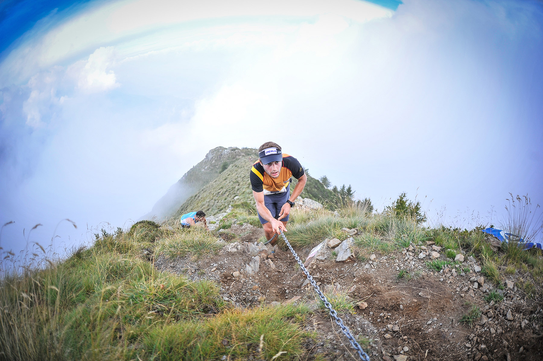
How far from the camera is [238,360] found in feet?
6.27

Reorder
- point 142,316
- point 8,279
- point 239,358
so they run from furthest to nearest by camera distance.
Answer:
point 8,279 > point 142,316 > point 239,358

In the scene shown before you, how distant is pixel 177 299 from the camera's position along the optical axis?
2.87m

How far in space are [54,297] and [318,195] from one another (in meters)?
31.4

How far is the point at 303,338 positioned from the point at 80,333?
7.03 ft

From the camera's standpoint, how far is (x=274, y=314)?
8.63ft

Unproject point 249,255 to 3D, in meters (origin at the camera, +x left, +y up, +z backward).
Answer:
(0.51, -1.73, -5.25)

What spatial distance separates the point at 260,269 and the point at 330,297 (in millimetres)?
1865

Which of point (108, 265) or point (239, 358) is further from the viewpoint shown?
point (108, 265)

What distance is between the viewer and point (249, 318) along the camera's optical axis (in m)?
2.42

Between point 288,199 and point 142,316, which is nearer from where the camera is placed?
point 142,316

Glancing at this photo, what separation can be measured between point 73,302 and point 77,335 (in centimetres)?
94

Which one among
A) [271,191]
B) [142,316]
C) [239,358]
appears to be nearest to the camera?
[239,358]

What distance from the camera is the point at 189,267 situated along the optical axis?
4461mm

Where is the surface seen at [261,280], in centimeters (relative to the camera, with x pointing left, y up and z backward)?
(20, -196, -445)

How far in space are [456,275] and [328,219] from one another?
299 cm

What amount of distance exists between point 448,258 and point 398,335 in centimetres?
186

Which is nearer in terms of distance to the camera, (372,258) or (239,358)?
(239,358)

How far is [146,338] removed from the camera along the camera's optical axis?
6.77 feet

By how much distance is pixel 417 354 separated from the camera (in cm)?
247

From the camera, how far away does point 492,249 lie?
3699 mm

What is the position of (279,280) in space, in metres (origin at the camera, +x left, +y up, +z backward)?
(-0.15, -1.99, -4.51)

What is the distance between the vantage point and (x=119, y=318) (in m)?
2.36
